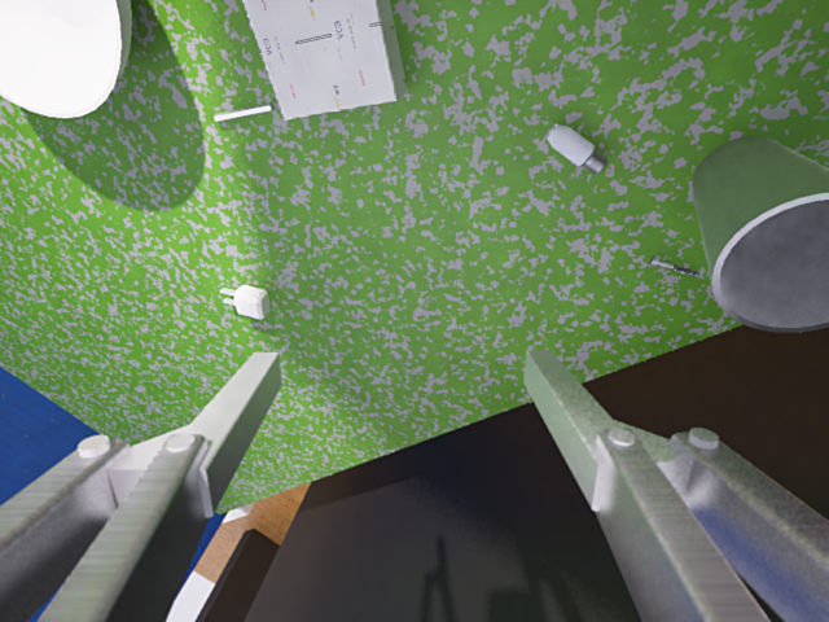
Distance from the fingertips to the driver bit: thirty centimetres.
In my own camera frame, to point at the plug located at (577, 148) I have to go up.
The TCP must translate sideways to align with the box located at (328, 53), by four centimetres to the left.
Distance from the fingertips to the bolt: twenty-eight centimetres.
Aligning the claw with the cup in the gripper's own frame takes twenty-one centimetres to the right and one centimetre up.
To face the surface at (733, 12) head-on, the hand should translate eighteen centimetres to the right and thirteen centimetres up.
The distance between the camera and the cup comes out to twenty-six centimetres.
